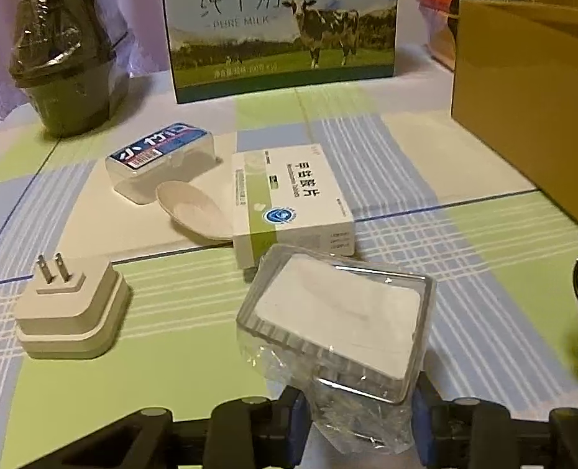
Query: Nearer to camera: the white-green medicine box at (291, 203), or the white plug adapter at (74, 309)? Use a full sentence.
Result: Checking the white-green medicine box at (291, 203) against the white plug adapter at (74, 309), the one with less depth is the white plug adapter.
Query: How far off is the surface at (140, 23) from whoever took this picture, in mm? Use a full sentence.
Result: From where the picture was taken, the surface at (140, 23) is about 1331 mm away.
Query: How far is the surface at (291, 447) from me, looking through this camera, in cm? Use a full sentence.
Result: The estimated depth of the surface at (291, 447) from the camera is 10 cm.
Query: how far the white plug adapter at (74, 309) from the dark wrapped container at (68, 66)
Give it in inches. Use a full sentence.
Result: The segment joining the white plug adapter at (74, 309) and the dark wrapped container at (68, 66) has a length of 13 in.
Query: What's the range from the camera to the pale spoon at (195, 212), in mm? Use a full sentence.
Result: The pale spoon at (195, 212) is at a depth of 329 mm.
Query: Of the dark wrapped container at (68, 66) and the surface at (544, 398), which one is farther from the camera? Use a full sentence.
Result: Of the two, the surface at (544, 398) and the dark wrapped container at (68, 66), the farther is the dark wrapped container at (68, 66).
